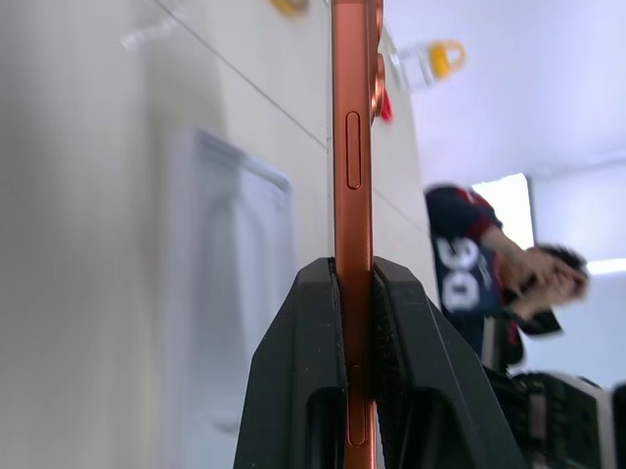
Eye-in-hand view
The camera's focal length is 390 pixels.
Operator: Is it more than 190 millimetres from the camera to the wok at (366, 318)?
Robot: I can't spot any wok.
Operator: Using depth, how far is the spot at pixel (534, 293) from the phone at (351, 147)?
Robot: approx 1047 millimetres
